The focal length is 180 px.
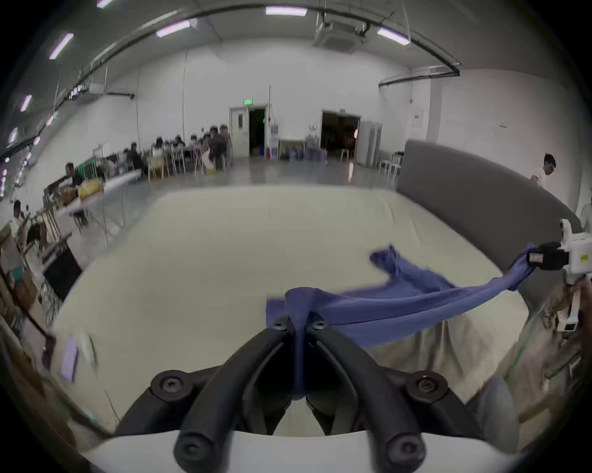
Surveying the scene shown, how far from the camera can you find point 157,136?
5.04 meters

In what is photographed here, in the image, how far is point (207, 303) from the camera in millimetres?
393

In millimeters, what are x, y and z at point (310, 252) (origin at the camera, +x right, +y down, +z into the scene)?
(49, 53, 603)

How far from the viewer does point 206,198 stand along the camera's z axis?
40.78 inches

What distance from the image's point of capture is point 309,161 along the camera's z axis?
5.91 m

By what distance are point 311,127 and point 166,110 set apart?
6.10 metres

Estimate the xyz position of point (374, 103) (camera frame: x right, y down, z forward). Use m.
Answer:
(3.301, -5.676, 5.520)

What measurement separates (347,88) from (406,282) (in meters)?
7.86

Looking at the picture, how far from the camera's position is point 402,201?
1.19m

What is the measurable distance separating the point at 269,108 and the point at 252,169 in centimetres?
309.3

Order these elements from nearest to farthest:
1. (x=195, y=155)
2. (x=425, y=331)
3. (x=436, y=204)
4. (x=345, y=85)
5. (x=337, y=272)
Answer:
1. (x=425, y=331)
2. (x=337, y=272)
3. (x=436, y=204)
4. (x=195, y=155)
5. (x=345, y=85)

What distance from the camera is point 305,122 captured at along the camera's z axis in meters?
5.86

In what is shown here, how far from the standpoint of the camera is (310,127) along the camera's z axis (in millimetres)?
5989

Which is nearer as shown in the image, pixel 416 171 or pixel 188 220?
pixel 188 220

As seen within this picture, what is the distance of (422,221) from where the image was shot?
0.89m

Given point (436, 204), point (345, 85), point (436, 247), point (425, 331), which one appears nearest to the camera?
point (425, 331)

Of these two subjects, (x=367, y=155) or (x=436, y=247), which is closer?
(x=436, y=247)

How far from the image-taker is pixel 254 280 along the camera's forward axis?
477 mm

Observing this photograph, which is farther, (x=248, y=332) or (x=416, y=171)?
(x=416, y=171)

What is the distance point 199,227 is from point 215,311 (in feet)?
1.55

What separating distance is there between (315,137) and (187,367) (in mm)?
7135

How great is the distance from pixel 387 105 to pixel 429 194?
7.70 m

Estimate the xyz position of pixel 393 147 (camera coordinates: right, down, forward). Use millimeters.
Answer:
(4490, -4122, 6642)
